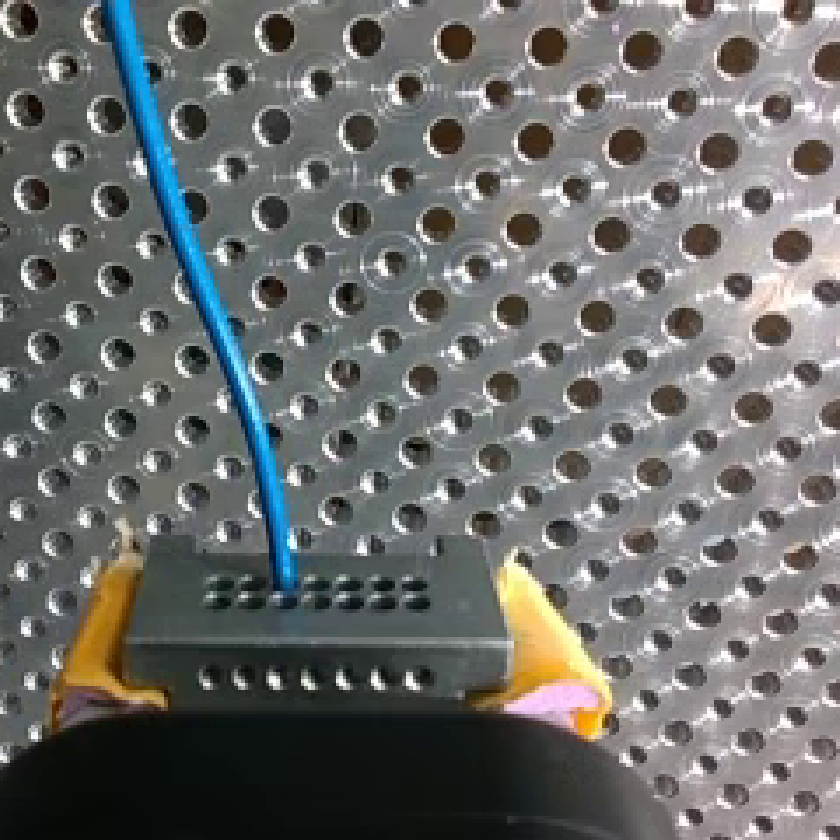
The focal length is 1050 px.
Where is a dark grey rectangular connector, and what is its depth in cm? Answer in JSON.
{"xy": [386, 635], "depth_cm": 11.1}
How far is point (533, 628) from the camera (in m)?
0.121
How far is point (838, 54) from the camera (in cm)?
22.6
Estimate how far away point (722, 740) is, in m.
0.302
